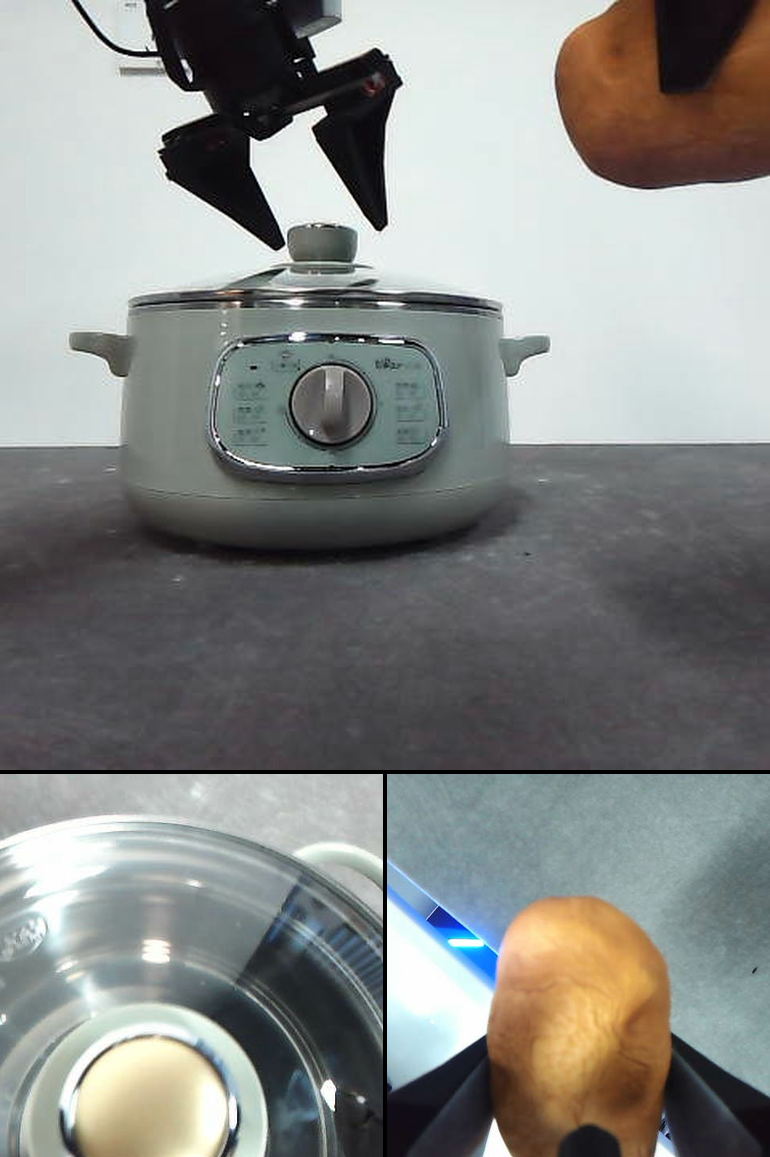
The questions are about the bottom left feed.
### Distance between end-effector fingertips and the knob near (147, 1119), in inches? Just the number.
0.2

